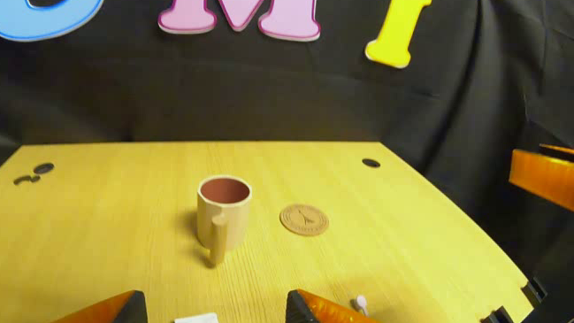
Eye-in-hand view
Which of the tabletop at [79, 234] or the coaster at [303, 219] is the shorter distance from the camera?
the tabletop

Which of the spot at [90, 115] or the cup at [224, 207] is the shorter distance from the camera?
the cup at [224, 207]

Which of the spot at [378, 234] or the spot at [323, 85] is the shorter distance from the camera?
the spot at [378, 234]

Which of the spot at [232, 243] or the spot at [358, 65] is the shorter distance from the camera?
the spot at [232, 243]

